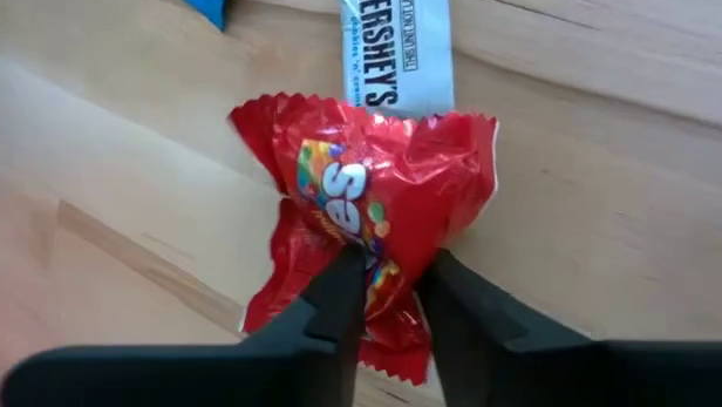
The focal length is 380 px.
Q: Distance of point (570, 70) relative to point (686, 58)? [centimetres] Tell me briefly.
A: The segment joining point (686, 58) and point (570, 70) has a length of 2.2 centimetres.
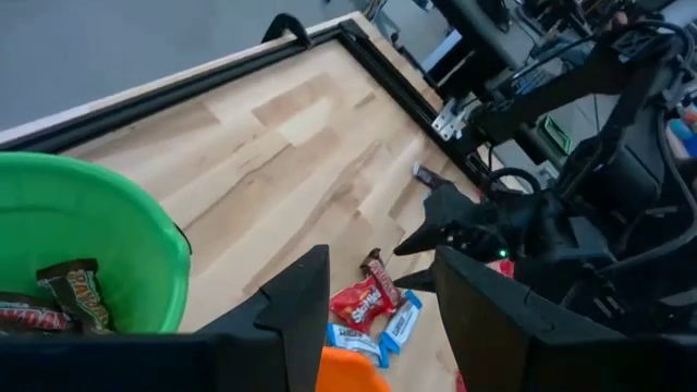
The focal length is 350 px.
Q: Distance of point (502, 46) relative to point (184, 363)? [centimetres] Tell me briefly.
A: The segment joining point (184, 363) and point (502, 46) has a length of 108.9 centimetres.
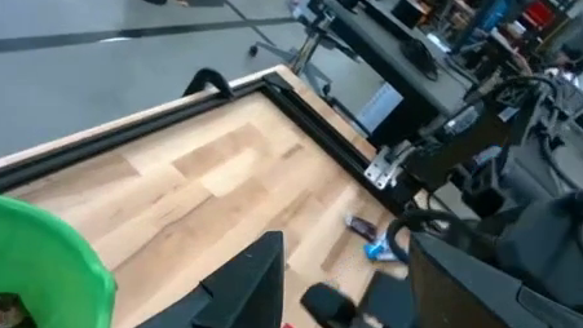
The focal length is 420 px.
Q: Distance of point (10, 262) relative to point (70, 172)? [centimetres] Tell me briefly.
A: The segment joining point (70, 172) and point (10, 262) has a length of 20.4 centimetres.
